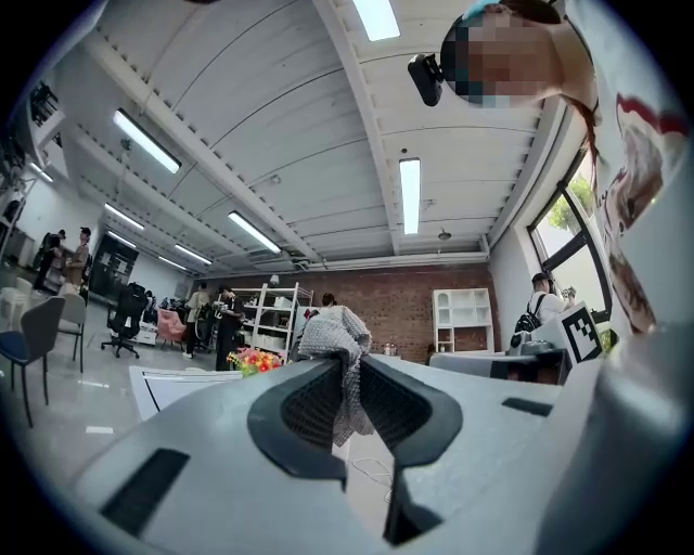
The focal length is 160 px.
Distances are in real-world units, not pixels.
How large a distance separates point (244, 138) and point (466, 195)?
3.031 metres

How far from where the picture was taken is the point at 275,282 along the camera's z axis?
377.4cm

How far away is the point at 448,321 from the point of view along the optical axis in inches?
101.04

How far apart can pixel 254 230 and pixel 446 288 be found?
3.772 m

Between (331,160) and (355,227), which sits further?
(355,227)

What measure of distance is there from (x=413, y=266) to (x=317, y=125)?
303.8cm

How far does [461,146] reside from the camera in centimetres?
132.9

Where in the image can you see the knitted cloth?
[334, 336]

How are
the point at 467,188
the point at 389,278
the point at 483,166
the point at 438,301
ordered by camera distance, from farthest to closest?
the point at 389,278
the point at 438,301
the point at 467,188
the point at 483,166

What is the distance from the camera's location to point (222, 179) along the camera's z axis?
1726mm

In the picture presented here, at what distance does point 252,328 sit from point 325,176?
13.019ft

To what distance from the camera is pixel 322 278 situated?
13.320 ft

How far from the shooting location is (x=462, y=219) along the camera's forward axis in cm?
241.2

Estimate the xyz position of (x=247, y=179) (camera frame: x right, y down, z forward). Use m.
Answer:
(-1.499, -1.415, 2.008)

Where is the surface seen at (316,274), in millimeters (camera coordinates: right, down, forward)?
(-842, 5, 4149)

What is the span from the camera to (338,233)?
3.203 metres

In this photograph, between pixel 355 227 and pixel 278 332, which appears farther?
pixel 278 332

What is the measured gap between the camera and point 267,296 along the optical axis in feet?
13.565
